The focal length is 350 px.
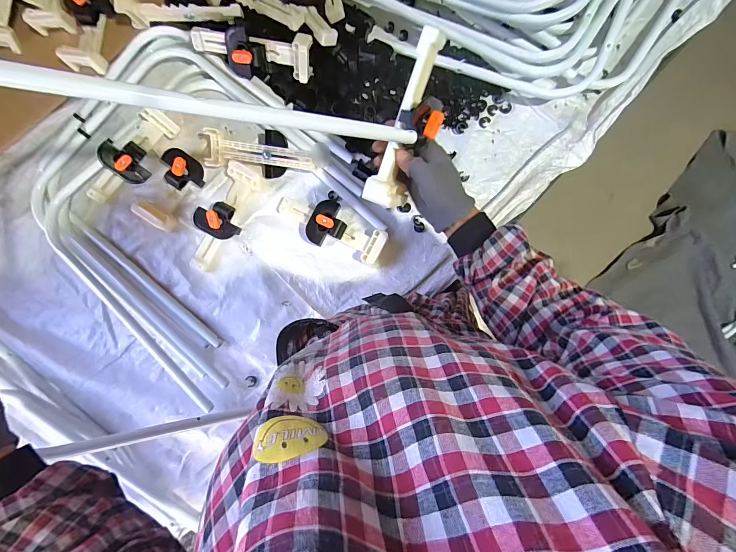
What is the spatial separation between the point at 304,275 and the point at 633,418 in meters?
0.52

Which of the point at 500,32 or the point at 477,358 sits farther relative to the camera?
the point at 500,32

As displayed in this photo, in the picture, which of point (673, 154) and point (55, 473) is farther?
point (673, 154)

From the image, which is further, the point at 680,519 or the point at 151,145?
the point at 151,145

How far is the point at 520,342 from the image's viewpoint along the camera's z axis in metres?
0.38

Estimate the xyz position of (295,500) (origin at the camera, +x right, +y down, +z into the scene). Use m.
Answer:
(-0.028, 0.087, 0.135)

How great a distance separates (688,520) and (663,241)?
157.5 cm

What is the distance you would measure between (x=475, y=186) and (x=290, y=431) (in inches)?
22.02

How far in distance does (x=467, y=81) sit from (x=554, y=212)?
3.143ft

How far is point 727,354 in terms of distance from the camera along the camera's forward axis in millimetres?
1290

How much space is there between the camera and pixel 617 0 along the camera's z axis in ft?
1.93

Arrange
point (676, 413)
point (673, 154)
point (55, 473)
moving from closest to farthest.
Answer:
point (676, 413)
point (55, 473)
point (673, 154)

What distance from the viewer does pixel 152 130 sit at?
0.62 m

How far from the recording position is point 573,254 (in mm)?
1398

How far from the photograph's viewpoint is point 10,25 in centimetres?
63.3

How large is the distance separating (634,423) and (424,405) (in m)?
0.09

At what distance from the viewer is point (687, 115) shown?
1.28 m

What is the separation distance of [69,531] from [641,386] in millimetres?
432

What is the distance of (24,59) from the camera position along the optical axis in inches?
25.82

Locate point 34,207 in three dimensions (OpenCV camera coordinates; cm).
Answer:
(-59.2, -12.2, 61.9)

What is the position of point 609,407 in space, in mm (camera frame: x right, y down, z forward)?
(115, 62, 165)

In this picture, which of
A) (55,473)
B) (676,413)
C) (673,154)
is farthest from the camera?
(673,154)

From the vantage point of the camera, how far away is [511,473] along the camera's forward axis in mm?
142
